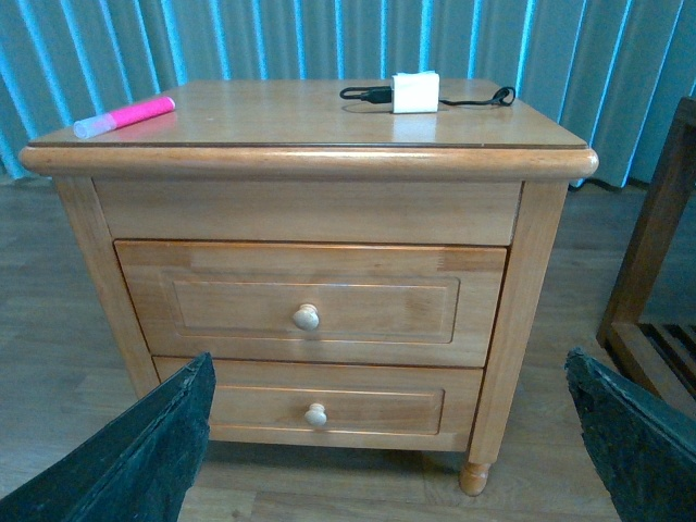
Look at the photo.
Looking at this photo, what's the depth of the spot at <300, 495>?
Looks like 60.7 cm.
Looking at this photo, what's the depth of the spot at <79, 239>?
Looks like 41.8 cm.
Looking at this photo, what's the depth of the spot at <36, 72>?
Looks like 143.4 cm.
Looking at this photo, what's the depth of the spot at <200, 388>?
Looks like 9.0 cm.
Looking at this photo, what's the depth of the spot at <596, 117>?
Looks like 145.8 cm.
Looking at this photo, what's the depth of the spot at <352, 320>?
Looks like 44.1 cm.
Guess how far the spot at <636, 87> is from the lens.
Close to 139.1 cm.
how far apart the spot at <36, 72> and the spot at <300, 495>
Estimated: 160.7 cm.
